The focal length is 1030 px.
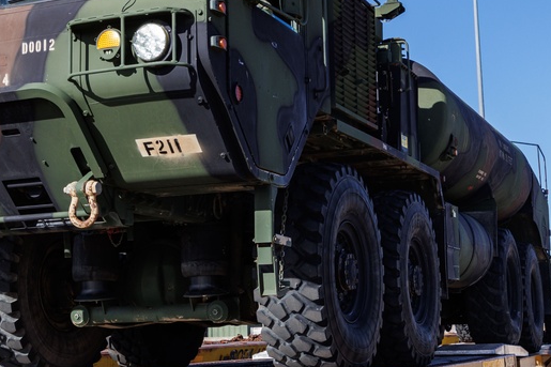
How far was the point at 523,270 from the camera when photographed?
38.2 ft

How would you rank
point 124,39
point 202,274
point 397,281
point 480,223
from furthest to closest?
point 480,223
point 397,281
point 202,274
point 124,39

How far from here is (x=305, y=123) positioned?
19.8ft

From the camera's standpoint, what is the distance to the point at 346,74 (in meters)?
6.92

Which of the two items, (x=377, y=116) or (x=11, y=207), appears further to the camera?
(x=377, y=116)

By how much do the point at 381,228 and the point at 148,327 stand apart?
2.08 meters

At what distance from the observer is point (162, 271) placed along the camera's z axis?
6410mm

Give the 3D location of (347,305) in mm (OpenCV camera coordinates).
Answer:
(444, 756, 6461)

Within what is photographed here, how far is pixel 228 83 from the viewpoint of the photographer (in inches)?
197

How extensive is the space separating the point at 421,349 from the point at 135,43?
3.54m

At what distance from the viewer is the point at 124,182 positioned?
534cm

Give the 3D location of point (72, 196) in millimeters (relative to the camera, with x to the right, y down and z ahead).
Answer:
(-1038, 65, 5251)

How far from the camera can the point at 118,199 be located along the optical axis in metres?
5.44

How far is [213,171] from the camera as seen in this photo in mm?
5185

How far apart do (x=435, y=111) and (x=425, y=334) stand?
2.41m

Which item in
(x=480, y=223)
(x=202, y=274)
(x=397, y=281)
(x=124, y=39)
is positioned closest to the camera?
(x=124, y=39)

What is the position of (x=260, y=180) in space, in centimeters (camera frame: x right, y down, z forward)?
(-8, -2, 532)

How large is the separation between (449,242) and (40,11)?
175 inches

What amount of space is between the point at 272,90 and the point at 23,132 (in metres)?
1.34

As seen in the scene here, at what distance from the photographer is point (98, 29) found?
500cm

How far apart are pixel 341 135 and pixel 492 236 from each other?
4508mm

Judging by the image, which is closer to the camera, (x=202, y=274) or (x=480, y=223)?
(x=202, y=274)

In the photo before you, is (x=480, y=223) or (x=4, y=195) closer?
(x=4, y=195)
